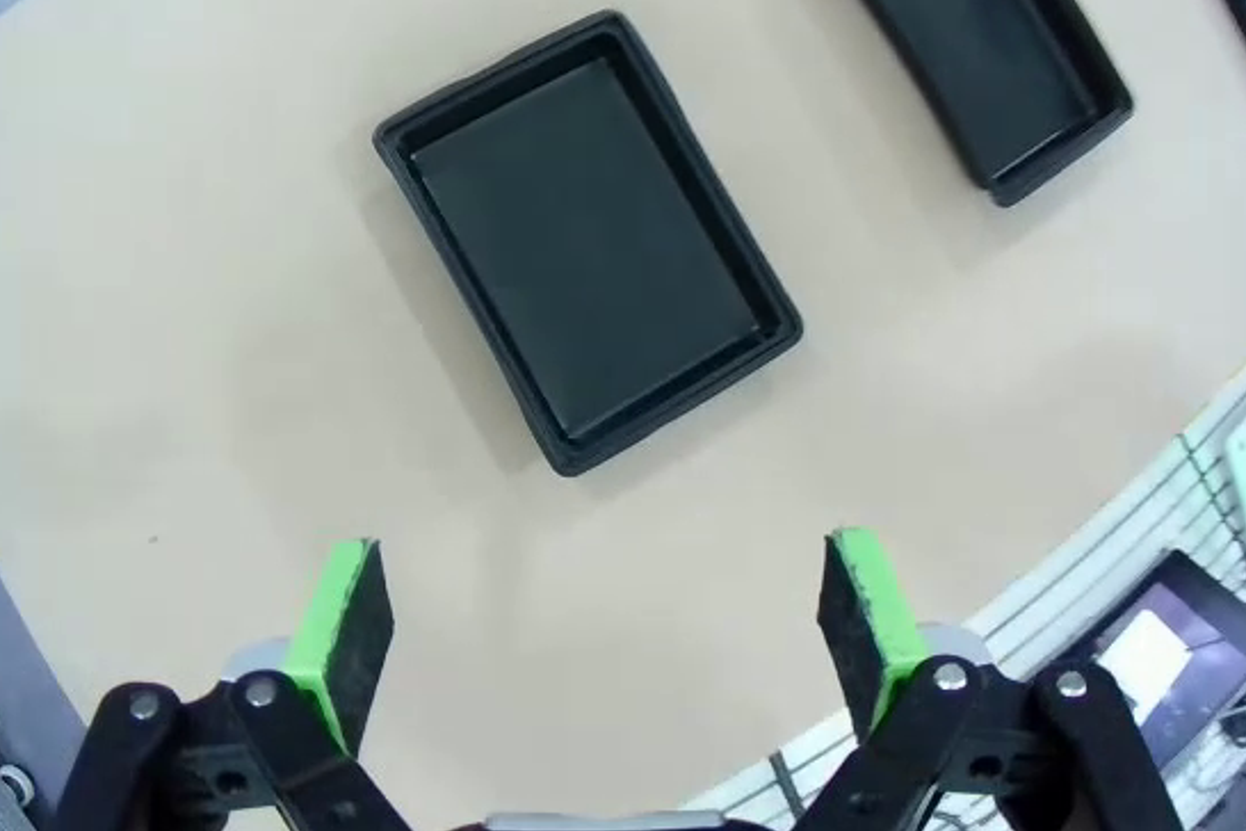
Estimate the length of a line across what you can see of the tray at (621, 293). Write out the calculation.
Real size ~ 18.8 cm
Edge pixels: (494, 66), (685, 409)
Apparent size = sqrt((685 - 494)**2 + (409 - 66)**2) = 393 px
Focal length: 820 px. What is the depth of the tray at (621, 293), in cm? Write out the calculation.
Depth = focal length * real size / apparent size = 820 * 18.8 / 393 = 39.2 cm
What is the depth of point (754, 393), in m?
0.420
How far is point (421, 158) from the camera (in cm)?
40.4
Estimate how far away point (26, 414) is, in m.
0.370
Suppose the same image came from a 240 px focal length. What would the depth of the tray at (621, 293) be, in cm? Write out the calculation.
Depth = focal length * real size / apparent size = 240 * 18.8 / 393 = 11.5 cm
